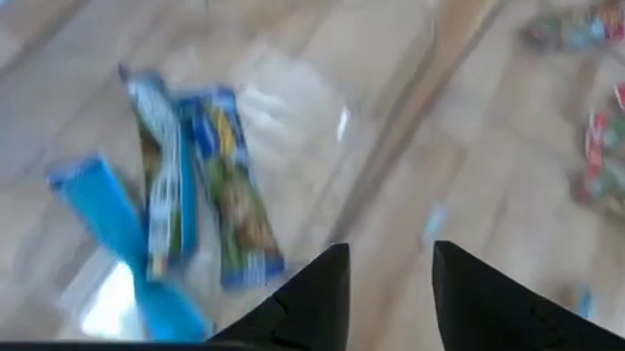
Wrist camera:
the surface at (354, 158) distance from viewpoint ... 0.32 m.
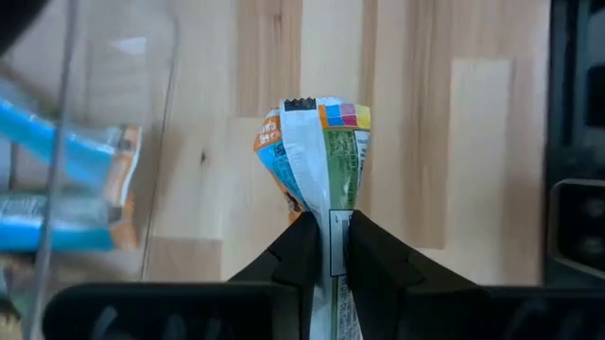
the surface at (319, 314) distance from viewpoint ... 0.09 m.
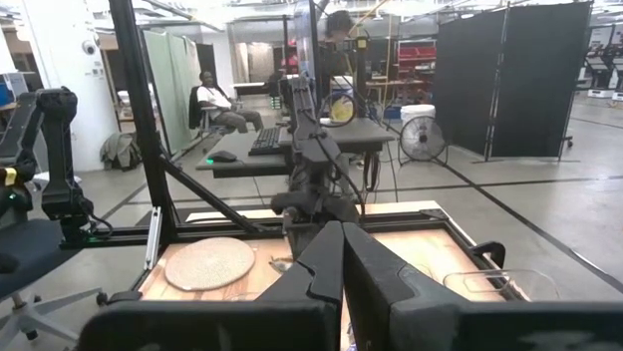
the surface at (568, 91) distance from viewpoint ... 3.41 m.
